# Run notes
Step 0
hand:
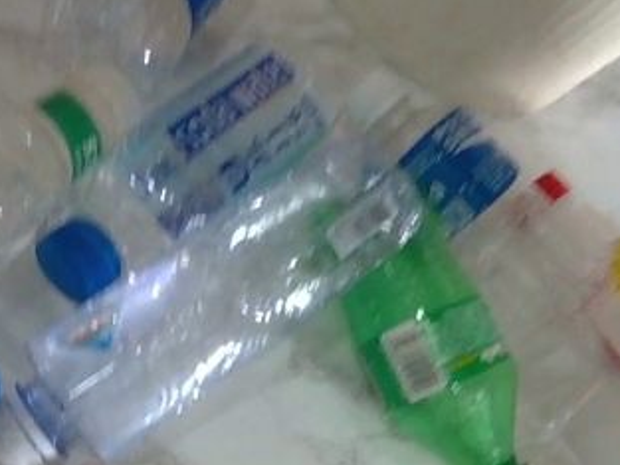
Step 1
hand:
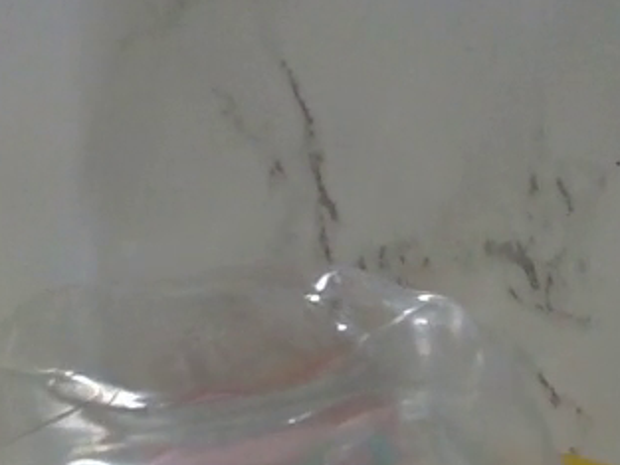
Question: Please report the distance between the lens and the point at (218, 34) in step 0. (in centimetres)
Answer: Estimated at 42.5cm.

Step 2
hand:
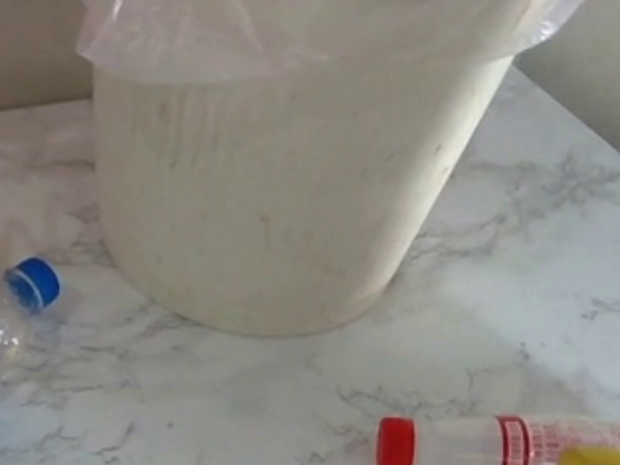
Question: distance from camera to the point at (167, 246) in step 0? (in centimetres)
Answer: 30.8cm or so.

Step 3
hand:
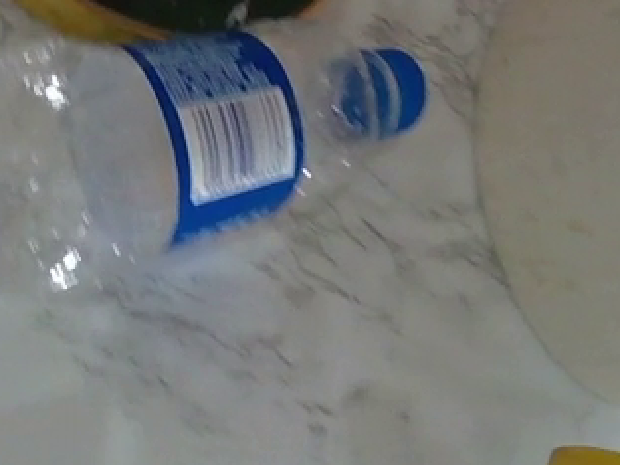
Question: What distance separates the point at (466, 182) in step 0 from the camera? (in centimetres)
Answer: 37.9cm.

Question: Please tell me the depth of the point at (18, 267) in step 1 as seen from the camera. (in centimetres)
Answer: I'd say 9.0cm.

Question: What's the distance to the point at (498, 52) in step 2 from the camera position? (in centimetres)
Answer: The camera is 37.4cm from the point at (498, 52) in step 2.

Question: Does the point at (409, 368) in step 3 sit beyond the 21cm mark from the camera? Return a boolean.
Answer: True

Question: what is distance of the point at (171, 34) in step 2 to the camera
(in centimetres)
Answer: Roughly 33.4cm from the viewpoint.

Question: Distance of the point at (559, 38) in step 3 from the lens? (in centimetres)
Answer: Somewhere near 30.4cm.

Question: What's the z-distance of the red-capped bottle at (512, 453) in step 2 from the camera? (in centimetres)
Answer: The camera is 42.0cm from the red-capped bottle at (512, 453) in step 2.

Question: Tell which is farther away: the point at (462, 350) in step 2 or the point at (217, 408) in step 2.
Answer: The point at (462, 350) in step 2 is further.

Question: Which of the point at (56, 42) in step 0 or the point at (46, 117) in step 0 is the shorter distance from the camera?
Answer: The point at (46, 117) in step 0 is closer.

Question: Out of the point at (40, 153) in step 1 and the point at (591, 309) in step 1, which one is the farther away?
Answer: That's the point at (591, 309) in step 1.

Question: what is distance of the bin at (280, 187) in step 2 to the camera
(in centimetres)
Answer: Somewhere near 40.6cm.

